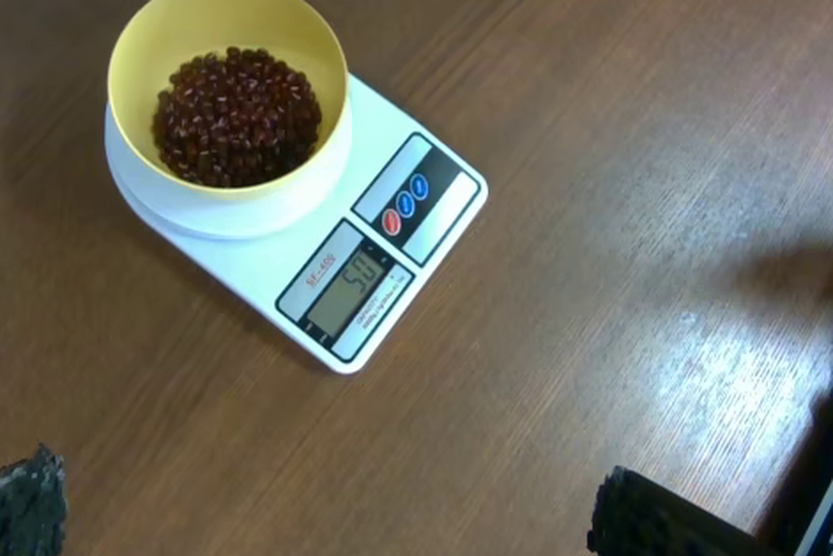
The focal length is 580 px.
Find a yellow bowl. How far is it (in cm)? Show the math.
Pixel: (214, 15)
Opposite edges: (108, 87), (347, 87)
Span in pixels = 347 - 108 = 239 px
Actual span ≈ 12.0 cm
Depth = focal length · actual span / span in pixels = 580 · 12.0 / 239 = 29.1 cm
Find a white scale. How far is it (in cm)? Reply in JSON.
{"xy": [328, 257], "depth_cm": 33.7}
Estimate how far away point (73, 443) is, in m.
0.324
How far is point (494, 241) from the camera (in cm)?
37.0
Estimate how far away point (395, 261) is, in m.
0.344
